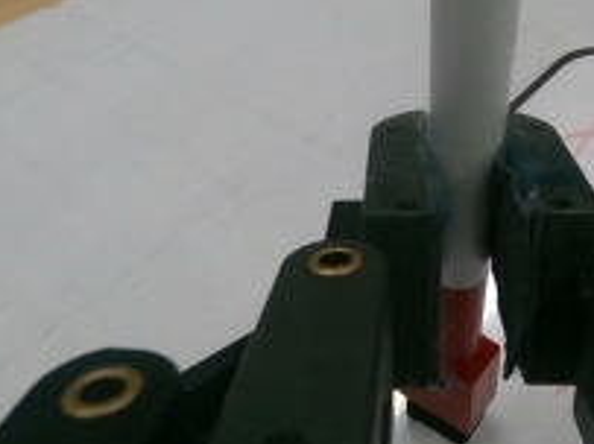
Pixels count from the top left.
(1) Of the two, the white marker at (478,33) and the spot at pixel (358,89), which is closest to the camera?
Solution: white marker at (478,33)
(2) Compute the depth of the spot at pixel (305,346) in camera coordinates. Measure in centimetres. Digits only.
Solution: 6.5
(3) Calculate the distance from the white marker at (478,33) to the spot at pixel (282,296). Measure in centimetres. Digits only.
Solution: 4.4
